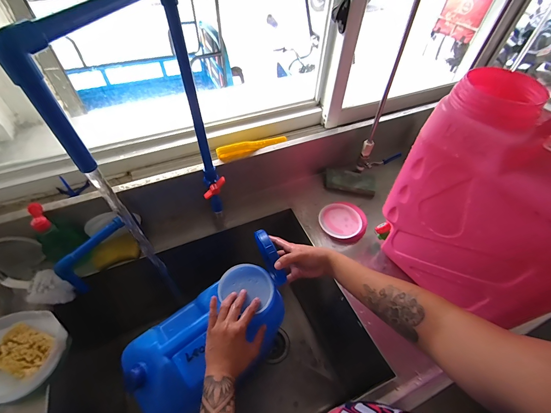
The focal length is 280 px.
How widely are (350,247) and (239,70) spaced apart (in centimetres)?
225.5

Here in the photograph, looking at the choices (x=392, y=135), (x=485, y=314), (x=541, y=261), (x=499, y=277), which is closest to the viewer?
(x=541, y=261)

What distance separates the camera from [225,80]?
193.2 centimetres

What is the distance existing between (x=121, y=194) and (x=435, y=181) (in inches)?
25.20

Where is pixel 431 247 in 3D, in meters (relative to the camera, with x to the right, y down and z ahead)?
(0.301, 0.078, 0.537)

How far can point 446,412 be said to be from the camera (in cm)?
48.4

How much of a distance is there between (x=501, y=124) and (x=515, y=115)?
0.72 inches

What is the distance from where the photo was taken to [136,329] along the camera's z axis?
920 mm

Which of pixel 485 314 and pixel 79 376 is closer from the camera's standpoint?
pixel 485 314

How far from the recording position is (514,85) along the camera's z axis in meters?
0.446

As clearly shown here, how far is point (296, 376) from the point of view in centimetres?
82.9

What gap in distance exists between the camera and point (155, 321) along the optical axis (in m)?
0.992

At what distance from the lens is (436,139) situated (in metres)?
0.449

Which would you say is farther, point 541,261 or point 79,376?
point 79,376

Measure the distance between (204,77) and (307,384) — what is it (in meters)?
2.204

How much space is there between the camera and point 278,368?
82.5 cm

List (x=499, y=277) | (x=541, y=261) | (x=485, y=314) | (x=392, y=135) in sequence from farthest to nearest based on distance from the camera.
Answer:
(x=392, y=135) > (x=485, y=314) > (x=499, y=277) > (x=541, y=261)

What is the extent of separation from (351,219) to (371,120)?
0.277 metres

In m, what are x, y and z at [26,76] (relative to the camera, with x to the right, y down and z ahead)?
(-0.226, -0.117, 0.253)

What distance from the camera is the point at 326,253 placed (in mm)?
540

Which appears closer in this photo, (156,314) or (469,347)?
(469,347)

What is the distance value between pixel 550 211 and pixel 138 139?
807 millimetres

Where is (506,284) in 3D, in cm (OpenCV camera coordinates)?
(37.2, 12.6, 44.9)
